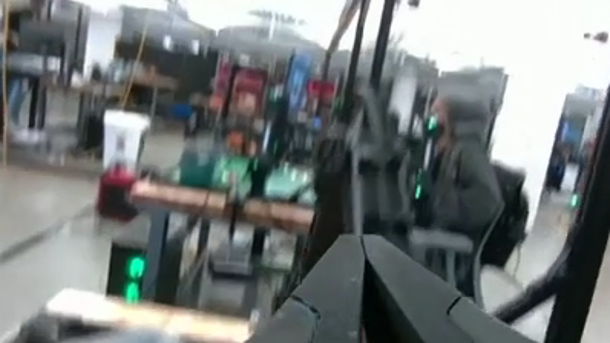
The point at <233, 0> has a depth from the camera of 14.7 ft.
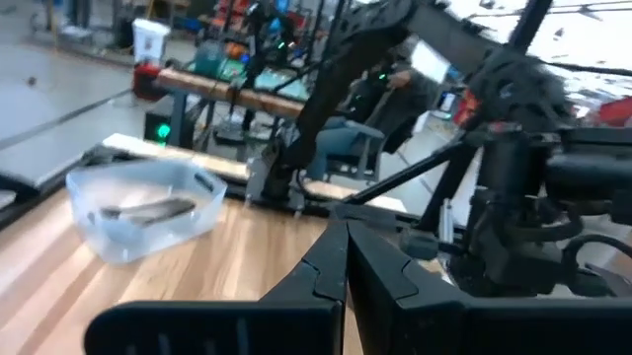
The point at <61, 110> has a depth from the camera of 9.1 ft.
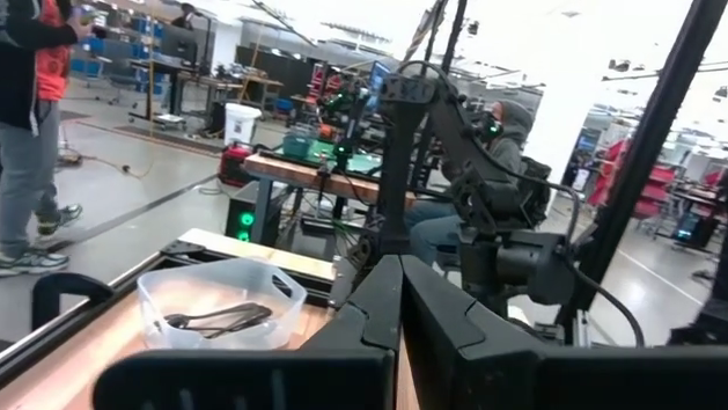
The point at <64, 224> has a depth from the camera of 8.0 ft.
